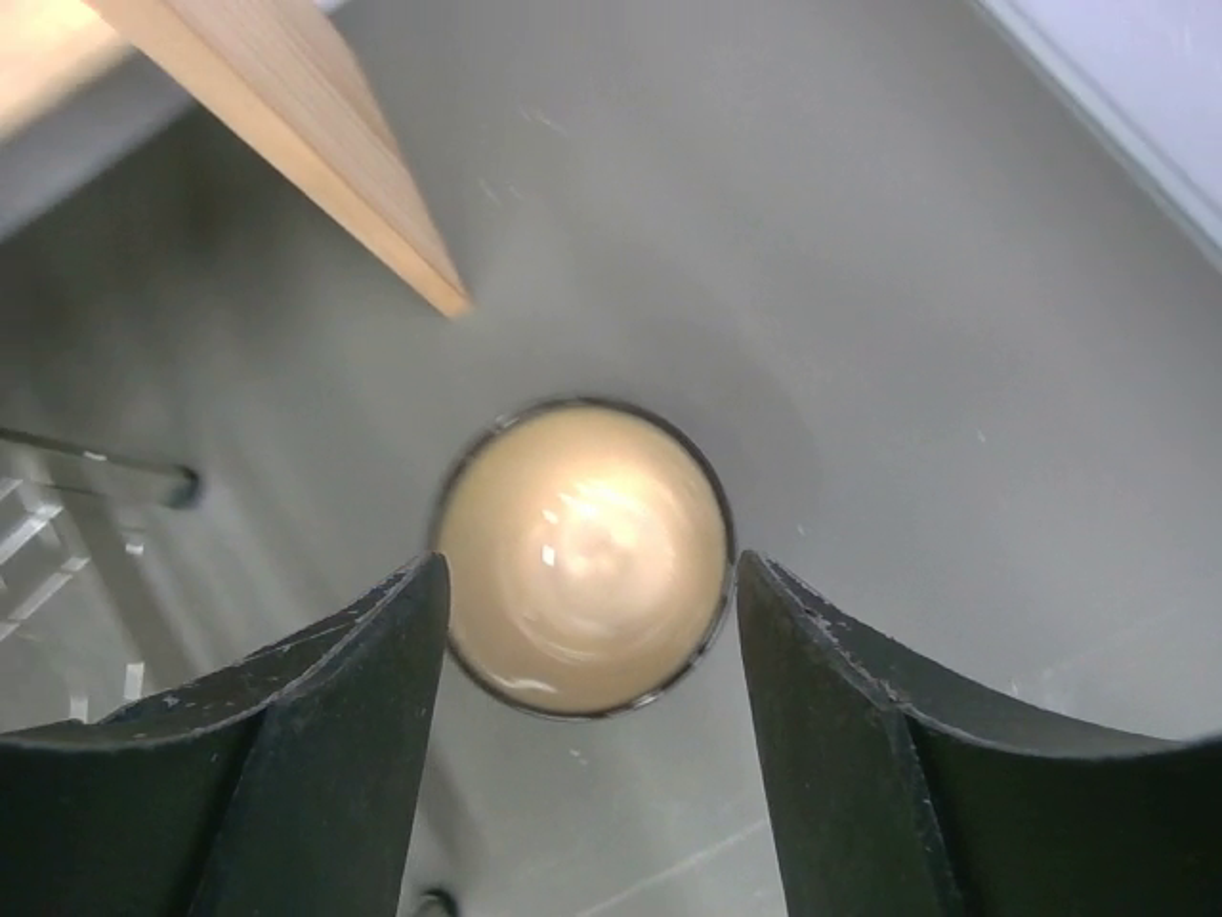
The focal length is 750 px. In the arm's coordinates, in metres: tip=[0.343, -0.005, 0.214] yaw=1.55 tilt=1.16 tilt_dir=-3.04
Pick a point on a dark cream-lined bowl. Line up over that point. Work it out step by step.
Dark cream-lined bowl: pixel (583, 530)
Spot straight below the gripper: (695, 613)
Gap right in the picture ≈ -0.047 m
Gap up in the picture ≈ 0.034 m
Picture right, in the arm's axes = (cos(yaw), sin(yaw)) = (cos(1.55), sin(1.55)) = (0.021, 1.000)
Picture up, in the arm's axes = (-sin(yaw), cos(yaw)) = (-1.000, 0.021)
Move = gap right * picture right + gap up * picture up = -0.047 * (0.021, 1.000) + 0.034 * (-1.000, 0.021) = (-0.035, -0.046) m
Target = tip + move = (0.343, -0.005) + (-0.035, -0.046) = (0.308, -0.051) m
Length of the move = sqrt((-0.035)^2 + (-0.046)^2) = 0.058 m
Already lined up (within 0.02 m)? 0.058 >= 0.02, so no
